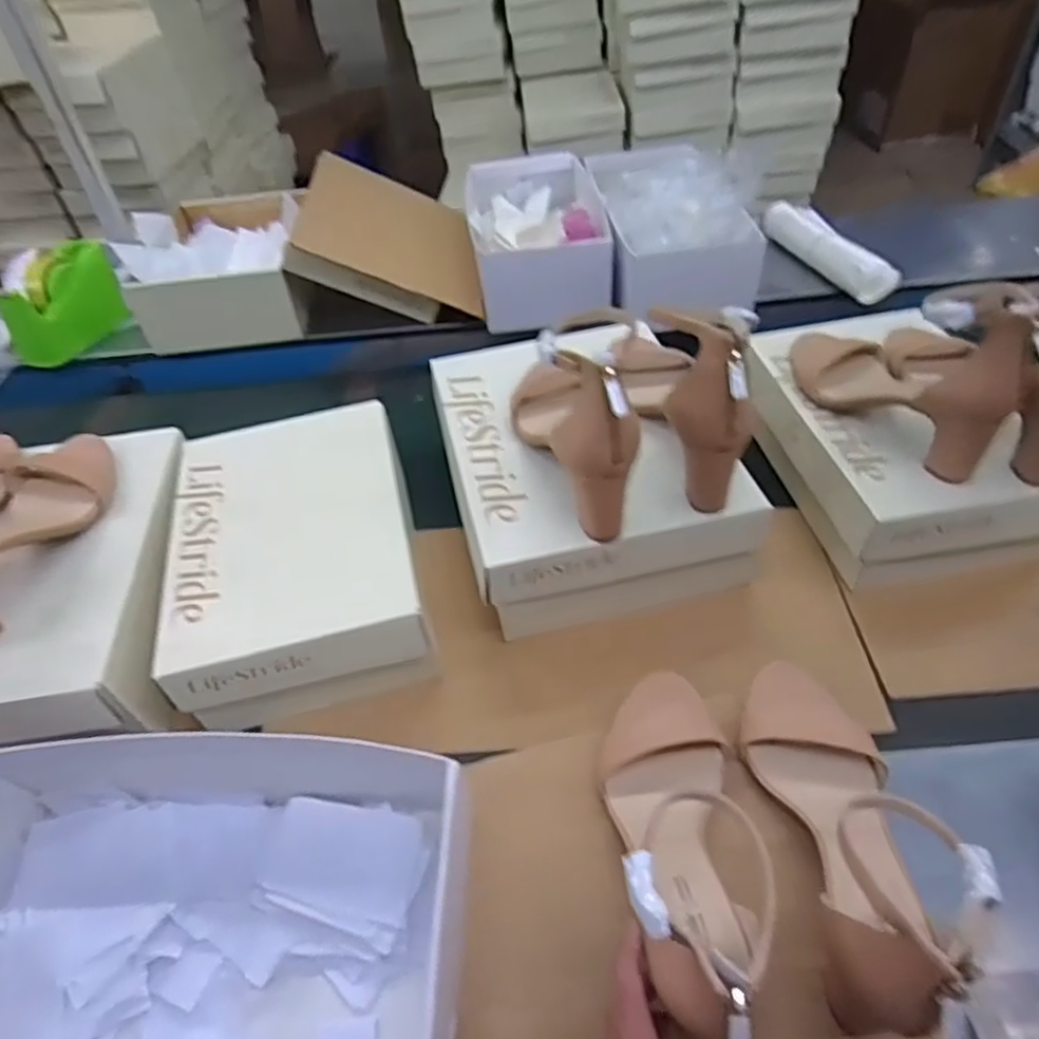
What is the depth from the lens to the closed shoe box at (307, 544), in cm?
66.5
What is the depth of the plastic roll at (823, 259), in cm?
96.0
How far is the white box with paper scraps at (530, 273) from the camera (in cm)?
99.5
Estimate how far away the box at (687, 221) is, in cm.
95.0
